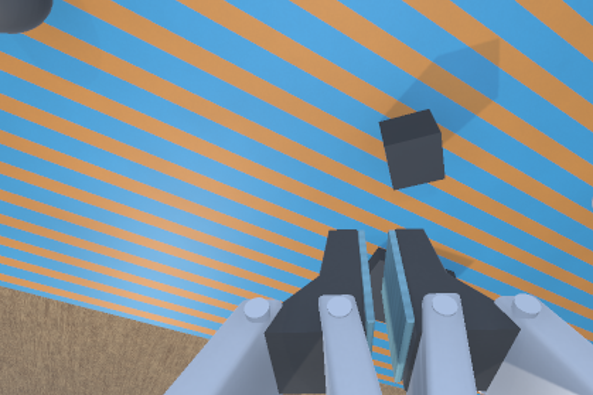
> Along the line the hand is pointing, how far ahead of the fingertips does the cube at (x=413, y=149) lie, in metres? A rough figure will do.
0.05
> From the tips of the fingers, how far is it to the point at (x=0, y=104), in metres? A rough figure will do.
0.16
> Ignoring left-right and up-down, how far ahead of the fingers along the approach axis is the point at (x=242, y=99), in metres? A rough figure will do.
0.07
